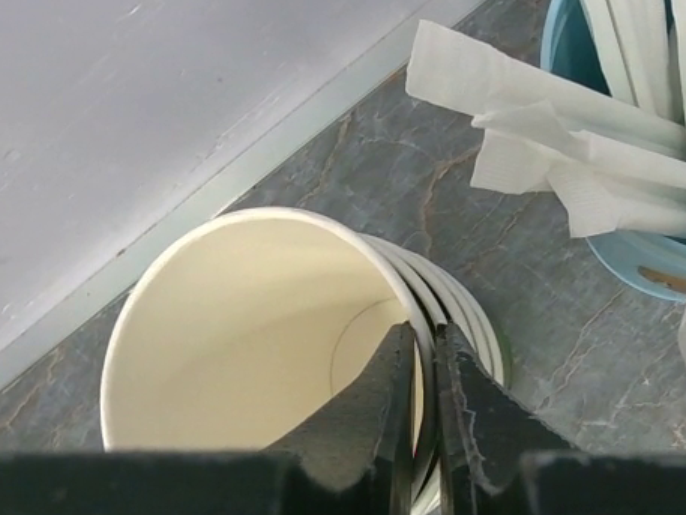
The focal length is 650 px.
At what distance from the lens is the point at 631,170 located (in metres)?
0.127

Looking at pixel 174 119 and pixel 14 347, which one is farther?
pixel 14 347

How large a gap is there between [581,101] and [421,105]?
19.5 cm

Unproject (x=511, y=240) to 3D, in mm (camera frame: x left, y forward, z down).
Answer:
(-83, 312, -8)

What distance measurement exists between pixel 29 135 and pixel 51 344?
160 millimetres

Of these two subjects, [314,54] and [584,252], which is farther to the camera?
[314,54]

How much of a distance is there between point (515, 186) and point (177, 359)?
0.106m

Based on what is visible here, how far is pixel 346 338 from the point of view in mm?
218

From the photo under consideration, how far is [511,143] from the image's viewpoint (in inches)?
4.47

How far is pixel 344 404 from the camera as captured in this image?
0.096 meters

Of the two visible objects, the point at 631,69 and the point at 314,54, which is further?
the point at 314,54

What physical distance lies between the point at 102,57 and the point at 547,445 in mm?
267

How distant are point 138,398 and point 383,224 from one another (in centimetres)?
19.1

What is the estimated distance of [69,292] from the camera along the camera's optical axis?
16.49 inches

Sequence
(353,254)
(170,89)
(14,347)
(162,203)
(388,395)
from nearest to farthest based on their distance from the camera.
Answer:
1. (388,395)
2. (353,254)
3. (170,89)
4. (162,203)
5. (14,347)

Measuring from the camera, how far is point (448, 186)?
32.9 cm

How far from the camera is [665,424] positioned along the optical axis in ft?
0.899

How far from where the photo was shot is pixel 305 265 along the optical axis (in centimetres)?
18.3

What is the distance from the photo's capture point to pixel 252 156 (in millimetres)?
378

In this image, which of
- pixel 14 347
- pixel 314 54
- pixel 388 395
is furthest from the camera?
pixel 14 347

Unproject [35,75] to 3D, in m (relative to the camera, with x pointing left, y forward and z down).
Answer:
(0.122, 0.279, -0.073)

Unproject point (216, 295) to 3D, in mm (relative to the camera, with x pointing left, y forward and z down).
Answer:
(33, 180, 10)

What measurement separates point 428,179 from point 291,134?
8.6cm
